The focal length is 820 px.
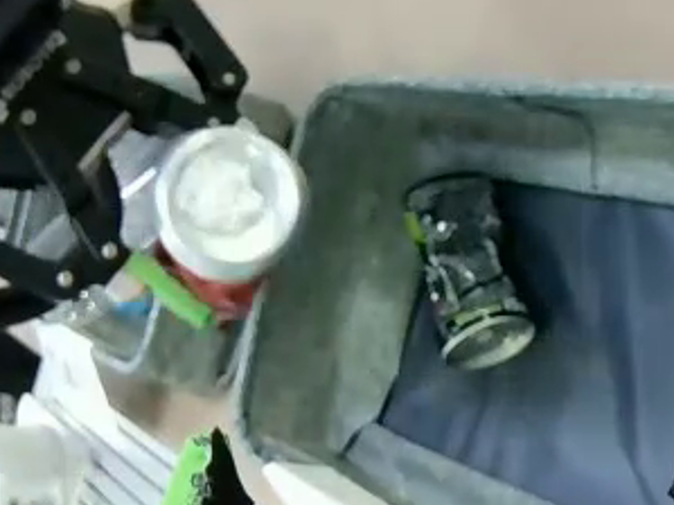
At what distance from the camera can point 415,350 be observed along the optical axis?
1.556 ft

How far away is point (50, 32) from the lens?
11.11 inches

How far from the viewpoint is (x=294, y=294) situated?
46.1 centimetres

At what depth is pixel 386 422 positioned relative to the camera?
47.7 centimetres

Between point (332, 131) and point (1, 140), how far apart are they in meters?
0.21

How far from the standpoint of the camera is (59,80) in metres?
0.28

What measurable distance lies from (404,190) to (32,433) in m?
0.75

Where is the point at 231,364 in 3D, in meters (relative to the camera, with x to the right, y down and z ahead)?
(-0.080, 0.083, 0.611)

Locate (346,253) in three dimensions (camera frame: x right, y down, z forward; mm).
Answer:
(5, 1, 474)

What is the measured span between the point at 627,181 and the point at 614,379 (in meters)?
0.10

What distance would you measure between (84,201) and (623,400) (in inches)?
10.01

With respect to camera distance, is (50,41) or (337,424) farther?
(337,424)

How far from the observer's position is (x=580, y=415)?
0.38 meters

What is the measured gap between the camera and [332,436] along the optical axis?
0.49 meters

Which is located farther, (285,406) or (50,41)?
(285,406)

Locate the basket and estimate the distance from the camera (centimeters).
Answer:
(616, 118), 35.3 centimeters

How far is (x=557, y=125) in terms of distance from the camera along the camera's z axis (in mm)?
386
